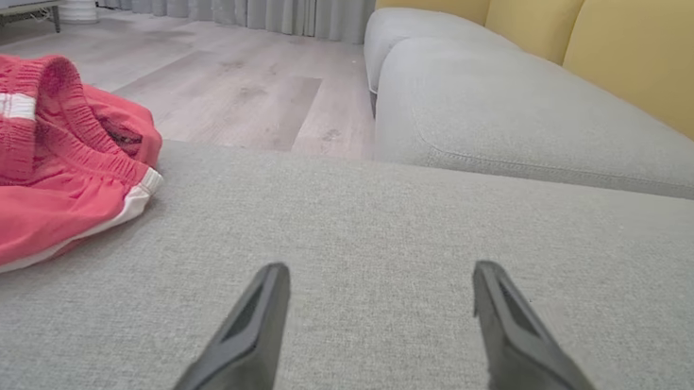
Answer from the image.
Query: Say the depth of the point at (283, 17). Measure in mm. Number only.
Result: 3614
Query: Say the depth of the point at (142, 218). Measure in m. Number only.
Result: 0.304
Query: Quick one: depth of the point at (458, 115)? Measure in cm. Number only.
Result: 72.7
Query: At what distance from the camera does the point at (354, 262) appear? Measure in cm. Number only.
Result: 27.5
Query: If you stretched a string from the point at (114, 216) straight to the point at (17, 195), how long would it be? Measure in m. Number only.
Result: 0.049
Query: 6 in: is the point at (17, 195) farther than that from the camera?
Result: Yes.
